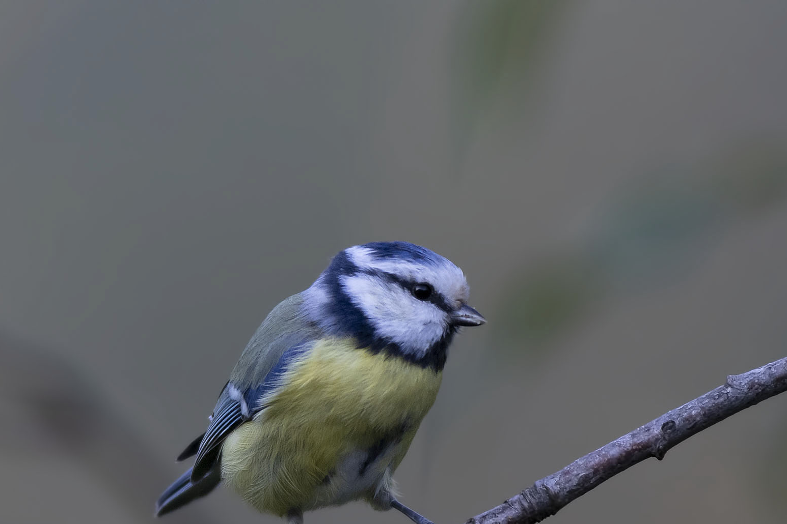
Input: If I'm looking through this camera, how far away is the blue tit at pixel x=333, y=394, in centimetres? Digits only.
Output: 24.6
